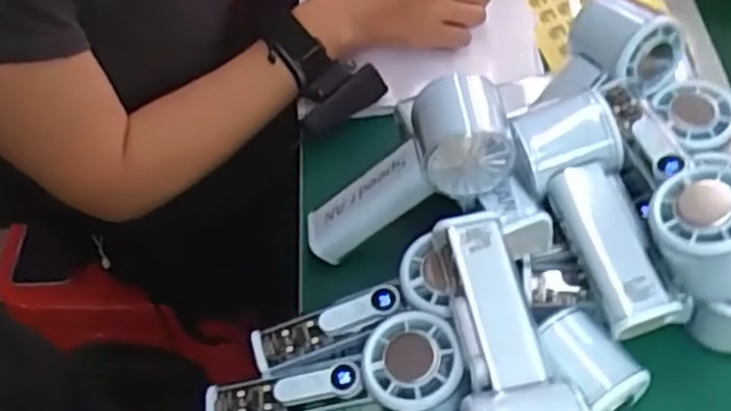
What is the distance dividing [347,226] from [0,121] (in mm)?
260

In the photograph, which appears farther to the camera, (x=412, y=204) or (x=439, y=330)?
(x=412, y=204)

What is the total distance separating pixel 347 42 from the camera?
0.600 m

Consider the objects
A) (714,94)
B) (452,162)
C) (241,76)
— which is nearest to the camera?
(452,162)

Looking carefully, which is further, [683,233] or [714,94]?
[714,94]

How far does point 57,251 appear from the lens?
751 mm

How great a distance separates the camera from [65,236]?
74.3 cm

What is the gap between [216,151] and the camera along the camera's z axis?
57.3 cm

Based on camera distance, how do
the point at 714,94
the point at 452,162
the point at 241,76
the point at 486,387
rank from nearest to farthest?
the point at 486,387, the point at 452,162, the point at 714,94, the point at 241,76

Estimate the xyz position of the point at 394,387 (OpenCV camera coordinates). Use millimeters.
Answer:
(16, 100, 410)

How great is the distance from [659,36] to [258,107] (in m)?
0.288

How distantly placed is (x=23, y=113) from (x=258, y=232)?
0.274 metres

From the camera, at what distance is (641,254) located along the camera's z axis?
44.8 cm

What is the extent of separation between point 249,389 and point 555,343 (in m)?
0.181

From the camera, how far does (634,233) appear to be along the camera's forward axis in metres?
0.454

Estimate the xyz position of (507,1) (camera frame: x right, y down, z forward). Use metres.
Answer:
(0.123, -0.178, 0.648)

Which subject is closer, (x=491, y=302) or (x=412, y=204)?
(x=491, y=302)

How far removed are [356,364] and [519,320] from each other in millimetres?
101

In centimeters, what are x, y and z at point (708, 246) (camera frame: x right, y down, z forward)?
(17.5, 2.1, 37.6)

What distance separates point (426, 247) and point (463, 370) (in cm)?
8.3

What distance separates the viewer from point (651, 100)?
50.4cm

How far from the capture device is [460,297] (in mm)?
409

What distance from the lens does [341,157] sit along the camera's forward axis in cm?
59.1
